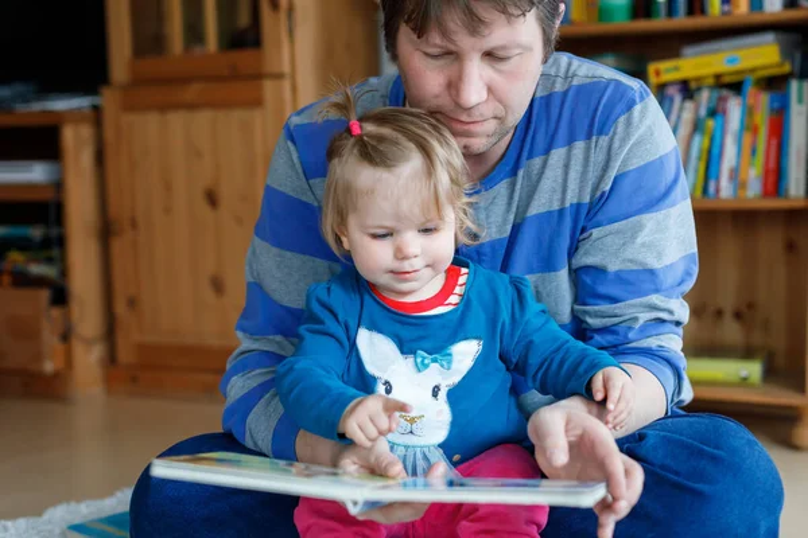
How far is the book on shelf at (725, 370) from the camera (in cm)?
232.0
